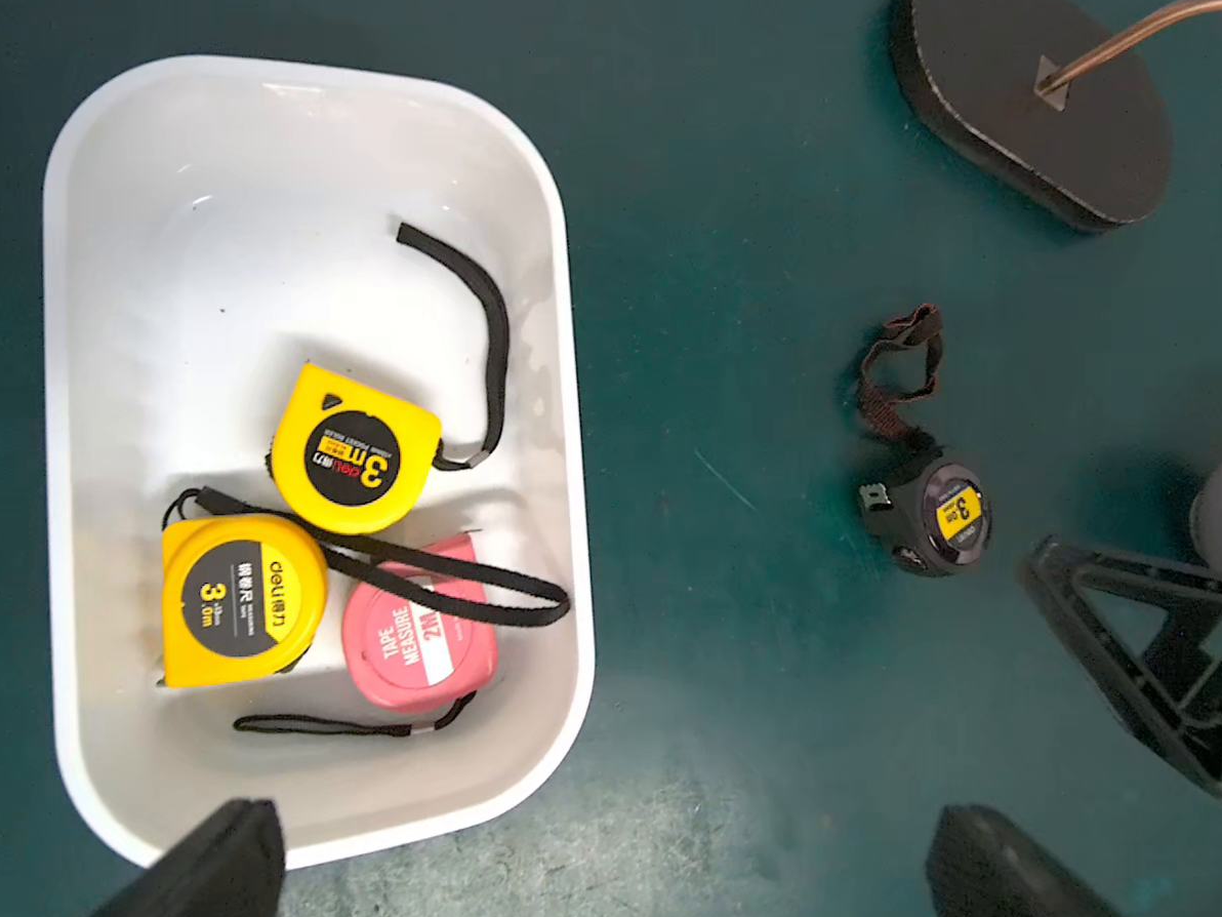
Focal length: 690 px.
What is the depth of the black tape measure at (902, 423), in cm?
34.6
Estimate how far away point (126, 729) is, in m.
0.220
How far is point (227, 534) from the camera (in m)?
0.246
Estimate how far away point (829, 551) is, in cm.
36.1
